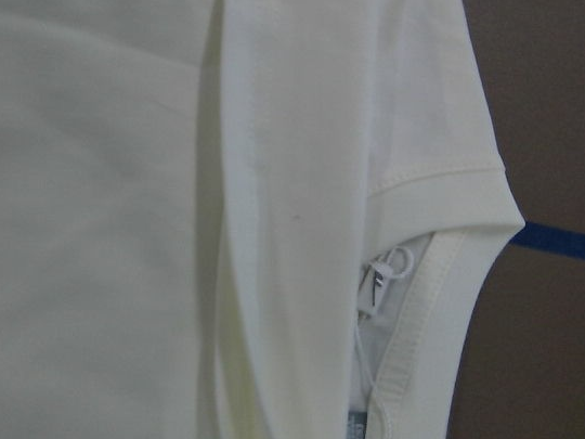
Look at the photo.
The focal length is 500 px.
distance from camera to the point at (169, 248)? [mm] About 161 millimeters
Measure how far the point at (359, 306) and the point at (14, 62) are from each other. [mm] About 136 millimeters
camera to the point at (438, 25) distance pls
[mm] About 187 millimeters
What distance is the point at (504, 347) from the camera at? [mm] About 191 millimeters
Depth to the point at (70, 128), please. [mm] About 155 millimeters
